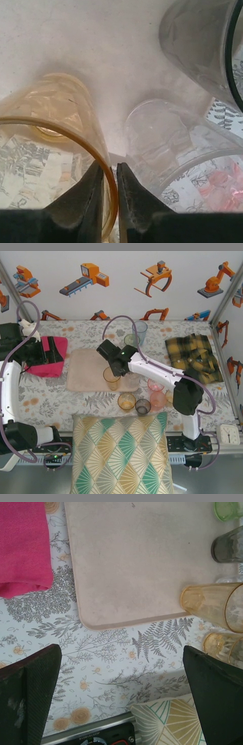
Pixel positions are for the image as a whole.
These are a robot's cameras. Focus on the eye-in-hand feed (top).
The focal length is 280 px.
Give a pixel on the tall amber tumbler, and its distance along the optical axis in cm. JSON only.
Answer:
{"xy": [21, 155], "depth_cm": 19.5}

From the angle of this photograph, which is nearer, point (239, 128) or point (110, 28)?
point (110, 28)

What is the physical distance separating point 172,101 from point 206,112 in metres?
0.04

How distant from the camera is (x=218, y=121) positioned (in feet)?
0.91

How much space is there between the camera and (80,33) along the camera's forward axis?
230mm

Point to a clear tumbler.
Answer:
(197,168)

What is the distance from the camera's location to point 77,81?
0.24 metres

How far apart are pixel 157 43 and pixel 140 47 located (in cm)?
1.5

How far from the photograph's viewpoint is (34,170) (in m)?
0.20

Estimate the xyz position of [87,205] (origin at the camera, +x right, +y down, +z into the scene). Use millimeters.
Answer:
(-11, 27, 86)

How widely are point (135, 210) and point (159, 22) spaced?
0.19 meters

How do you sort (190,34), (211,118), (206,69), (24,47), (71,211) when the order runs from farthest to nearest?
(211,118), (24,47), (190,34), (206,69), (71,211)

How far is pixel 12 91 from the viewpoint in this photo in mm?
237

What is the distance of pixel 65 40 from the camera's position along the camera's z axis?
230mm

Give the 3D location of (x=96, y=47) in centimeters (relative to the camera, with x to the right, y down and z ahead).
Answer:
(-2.2, -6.3, 23.5)

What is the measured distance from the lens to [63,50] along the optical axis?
9.17 inches

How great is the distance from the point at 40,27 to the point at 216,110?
0.18m

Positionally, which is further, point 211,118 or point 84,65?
point 211,118

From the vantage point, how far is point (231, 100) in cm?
12.1
